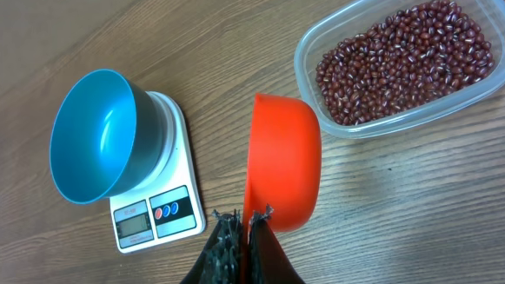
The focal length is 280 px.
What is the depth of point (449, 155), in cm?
25.8
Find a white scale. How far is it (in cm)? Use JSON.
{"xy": [156, 211], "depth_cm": 37.8}
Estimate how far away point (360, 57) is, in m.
0.272
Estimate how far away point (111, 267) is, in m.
0.420
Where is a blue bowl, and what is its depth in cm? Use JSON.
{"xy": [106, 144], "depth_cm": 41.7}
